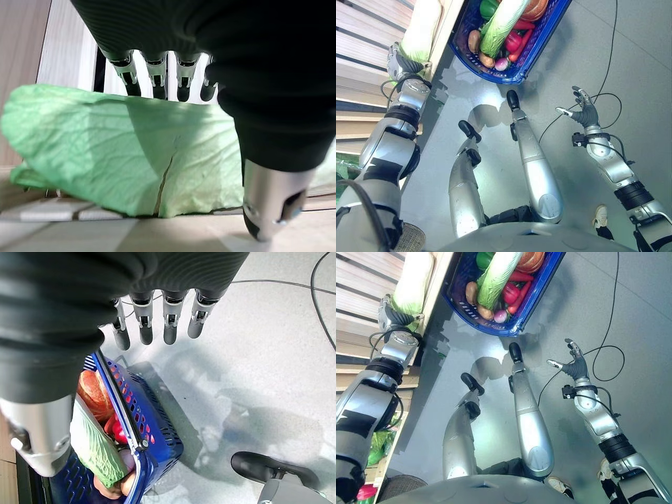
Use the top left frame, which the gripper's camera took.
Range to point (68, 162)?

Roughly 126 mm

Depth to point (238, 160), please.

Roughly 132 mm

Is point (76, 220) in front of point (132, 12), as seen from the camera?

No

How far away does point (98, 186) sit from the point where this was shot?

Roughly 121 mm

